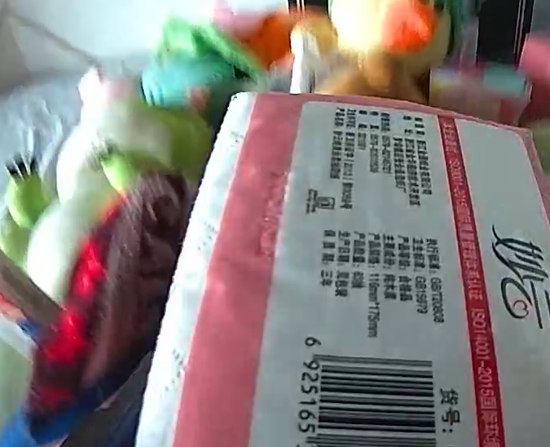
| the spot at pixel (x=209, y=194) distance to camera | 0.109m |
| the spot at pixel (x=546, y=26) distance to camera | 0.572m |
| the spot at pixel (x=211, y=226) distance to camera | 0.103m |
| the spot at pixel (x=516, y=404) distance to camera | 0.076m |
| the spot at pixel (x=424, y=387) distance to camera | 0.079m |
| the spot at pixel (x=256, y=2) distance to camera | 0.562m |
